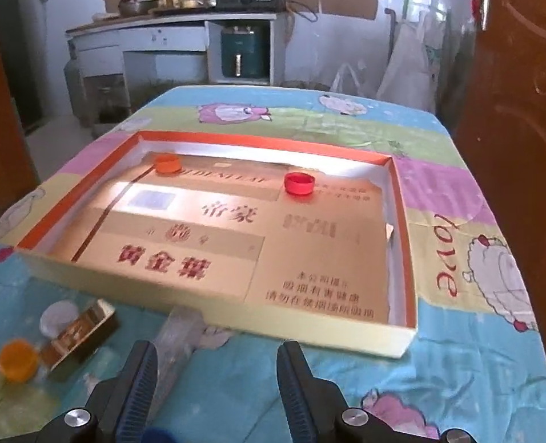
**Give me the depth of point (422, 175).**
41.0cm

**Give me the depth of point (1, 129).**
29.5cm

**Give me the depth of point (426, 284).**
26.3cm

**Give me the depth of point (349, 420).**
7.3cm

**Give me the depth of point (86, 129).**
216.5cm

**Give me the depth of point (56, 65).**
220.6cm

